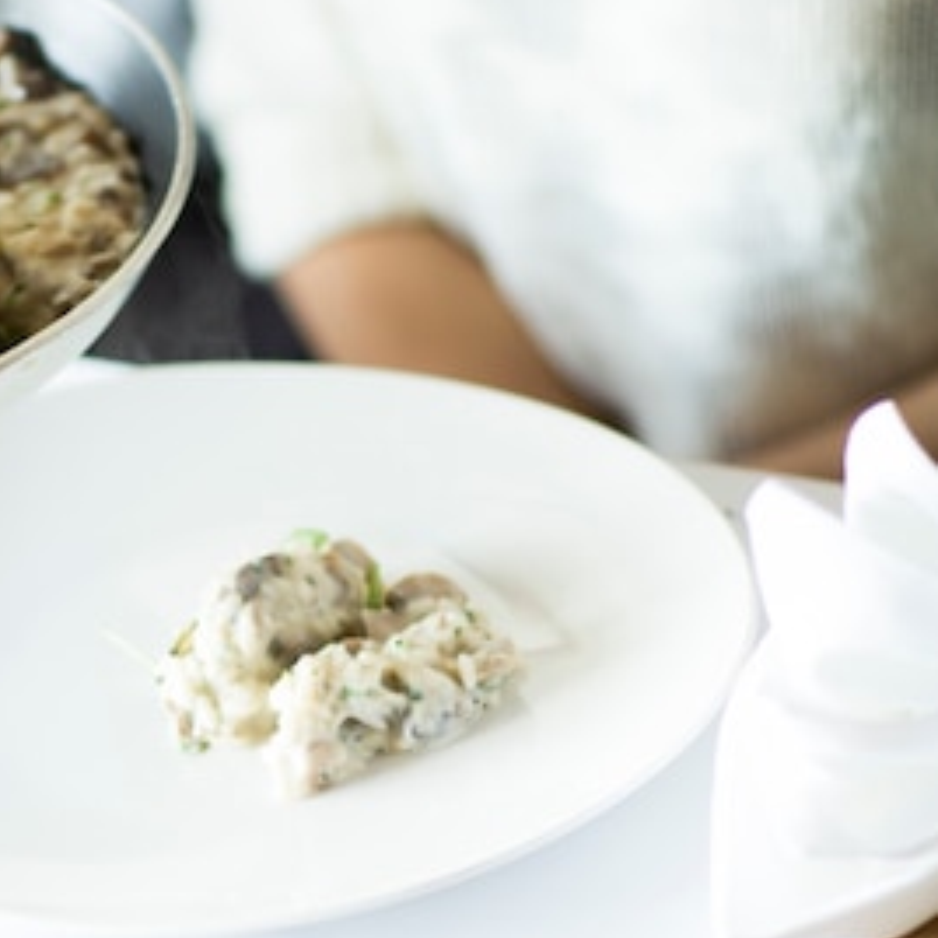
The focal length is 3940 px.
Input: Quick question, how long is the food portion on plate at (334, 663) in centimetres? Digits only.
Output: 9.7
Input: Measure how far the food portion on plate at (334, 663) and the white round plate at (113, 551) are from each other. (in centimetres) Digits only.
Output: 13.1
